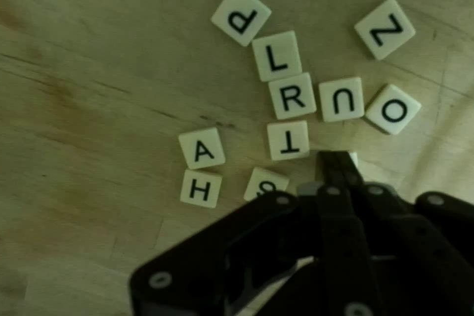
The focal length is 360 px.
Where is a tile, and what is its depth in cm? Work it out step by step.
Pixel: (384, 28)
Edges: (372, 11), (399, 47)
Apparent size = sqrt((399 - 372)**2 + (47 - 11)**2) = 45 px
True size ~ 1.9 cm
Depth = focal length * true size / apparent size = 360 * 1.9 / 45 = 15.2 cm
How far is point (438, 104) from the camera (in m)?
0.167
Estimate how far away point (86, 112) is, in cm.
17.3
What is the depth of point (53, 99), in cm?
17.1
